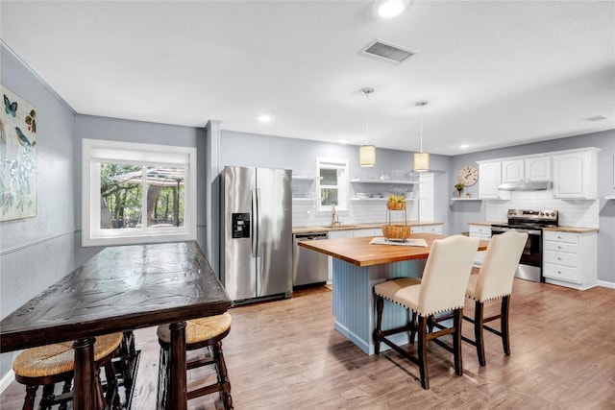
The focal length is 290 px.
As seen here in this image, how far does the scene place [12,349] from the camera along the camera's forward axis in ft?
3.36

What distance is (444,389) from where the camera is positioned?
6.91ft

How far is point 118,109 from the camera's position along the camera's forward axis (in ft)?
11.5

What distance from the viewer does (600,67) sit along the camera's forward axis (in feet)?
7.91

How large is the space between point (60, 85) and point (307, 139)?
3.34m

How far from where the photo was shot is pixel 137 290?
1.43m

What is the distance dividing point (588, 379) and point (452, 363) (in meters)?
0.95

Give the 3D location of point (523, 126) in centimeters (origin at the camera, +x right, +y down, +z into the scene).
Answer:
(316, -115, 429)

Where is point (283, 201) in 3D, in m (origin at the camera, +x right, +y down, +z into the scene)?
(-0.34, -0.05, 4.17)

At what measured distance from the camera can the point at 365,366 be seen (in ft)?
7.88

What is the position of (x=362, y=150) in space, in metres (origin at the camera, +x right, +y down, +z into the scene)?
(0.56, -0.55, 2.95)

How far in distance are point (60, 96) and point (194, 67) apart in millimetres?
1768

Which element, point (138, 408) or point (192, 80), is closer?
point (138, 408)

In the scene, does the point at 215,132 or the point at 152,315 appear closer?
the point at 152,315

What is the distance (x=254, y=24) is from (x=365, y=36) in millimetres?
739

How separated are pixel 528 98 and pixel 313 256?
3.32 meters

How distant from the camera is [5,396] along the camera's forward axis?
205cm

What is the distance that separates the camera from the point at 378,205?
595 centimetres

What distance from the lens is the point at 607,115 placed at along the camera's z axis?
12.4ft

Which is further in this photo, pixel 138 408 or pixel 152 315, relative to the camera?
pixel 138 408

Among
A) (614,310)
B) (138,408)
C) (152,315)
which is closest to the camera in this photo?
(152,315)

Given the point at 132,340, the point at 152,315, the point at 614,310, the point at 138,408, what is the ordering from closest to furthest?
the point at 152,315, the point at 138,408, the point at 132,340, the point at 614,310

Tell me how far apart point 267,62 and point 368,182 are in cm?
381
